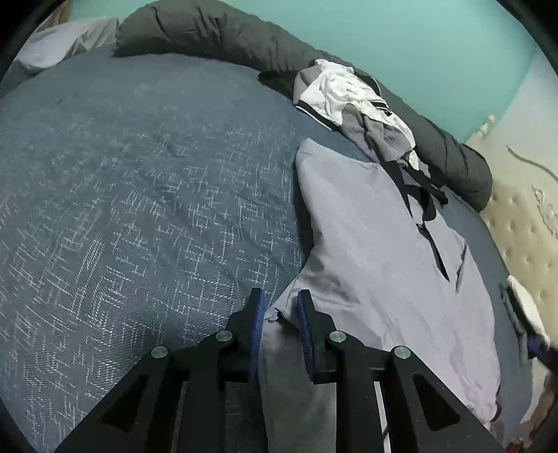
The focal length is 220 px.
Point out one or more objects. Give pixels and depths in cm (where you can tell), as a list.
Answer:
- turquoise wall [401, 38]
- dark blue patterned bedspread [146, 195]: 13.7 cm
- beige tufted headboard [523, 223]
- rolled dark duvet [216, 38]

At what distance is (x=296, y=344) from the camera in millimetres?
122

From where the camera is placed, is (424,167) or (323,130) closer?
(323,130)

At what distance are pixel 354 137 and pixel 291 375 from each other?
0.476 m

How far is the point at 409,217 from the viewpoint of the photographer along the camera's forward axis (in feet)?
0.943

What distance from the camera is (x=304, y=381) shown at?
4.25 inches

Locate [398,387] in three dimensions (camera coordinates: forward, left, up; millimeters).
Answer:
(51, -39, -49)

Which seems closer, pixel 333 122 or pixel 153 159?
pixel 153 159

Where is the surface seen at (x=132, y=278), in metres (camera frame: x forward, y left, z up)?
(0.102, 0.085, -0.023)

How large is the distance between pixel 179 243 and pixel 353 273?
12.4 cm

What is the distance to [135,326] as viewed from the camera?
0.089 metres

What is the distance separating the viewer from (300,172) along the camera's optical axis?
0.217 metres

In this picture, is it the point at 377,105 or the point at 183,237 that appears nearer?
the point at 183,237

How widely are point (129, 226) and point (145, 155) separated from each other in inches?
3.25

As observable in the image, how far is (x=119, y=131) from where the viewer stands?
0.527ft

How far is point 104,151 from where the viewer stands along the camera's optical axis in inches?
5.48

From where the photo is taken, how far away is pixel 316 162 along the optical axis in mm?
226

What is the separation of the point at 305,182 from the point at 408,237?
0.517 ft
